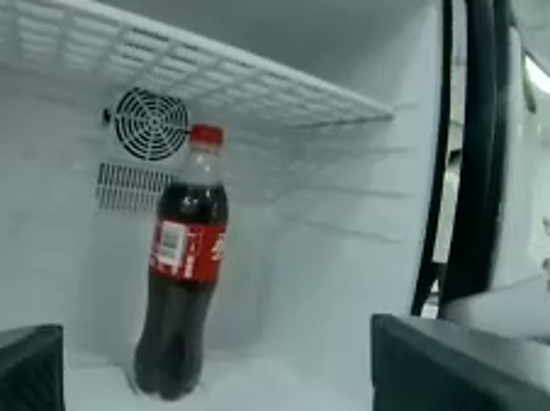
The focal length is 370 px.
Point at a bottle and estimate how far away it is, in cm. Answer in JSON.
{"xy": [191, 212], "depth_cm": 30.2}
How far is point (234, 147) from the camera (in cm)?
44.3
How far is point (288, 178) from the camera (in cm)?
45.4
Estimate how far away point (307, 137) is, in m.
0.436
